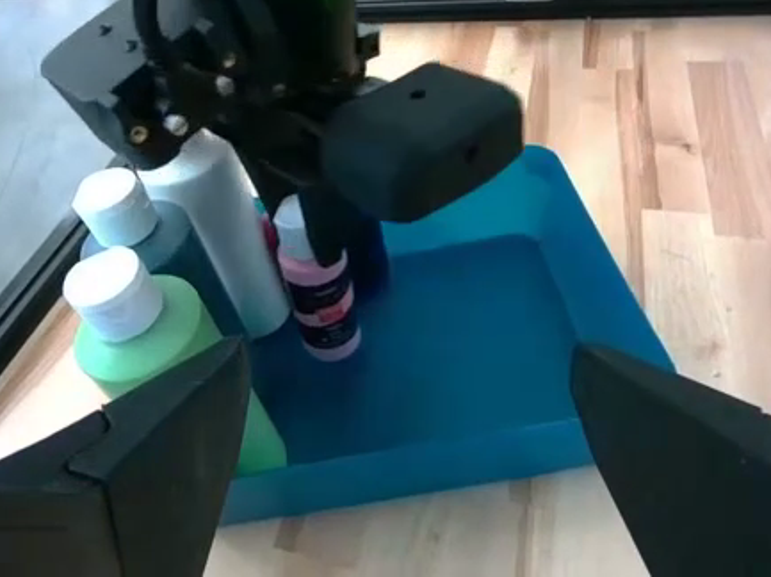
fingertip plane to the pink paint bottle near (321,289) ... 17.0 centimetres
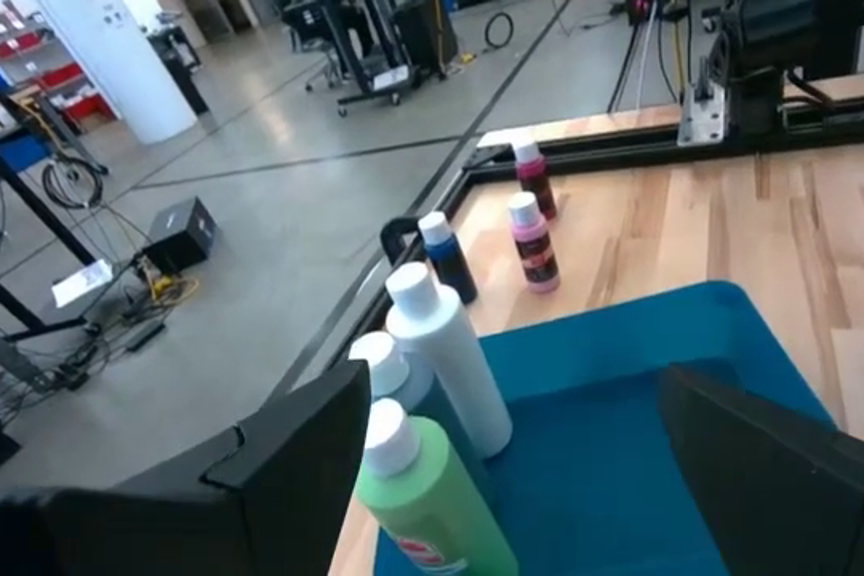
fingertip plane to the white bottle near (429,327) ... 18.9 centimetres
